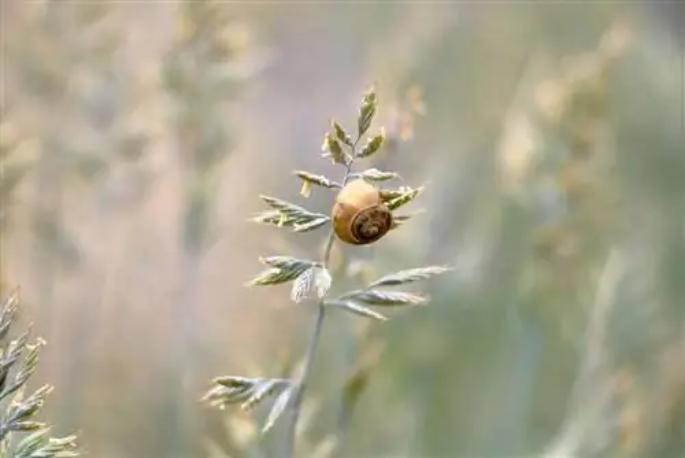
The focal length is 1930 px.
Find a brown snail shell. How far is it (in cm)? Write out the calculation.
Position in the image: (360, 214)
Edge pixels: (355, 180), (365, 244)
Span in the image = sqrt((365 - 355)^2 + (244 - 180)^2) = 65 px
Real span ≈ 1.2 cm
Depth = focal length * real span / span in the image = 1930 * 1.2 / 65 = 35.6 cm
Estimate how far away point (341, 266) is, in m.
0.49
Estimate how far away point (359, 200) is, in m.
0.37
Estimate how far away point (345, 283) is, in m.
0.51
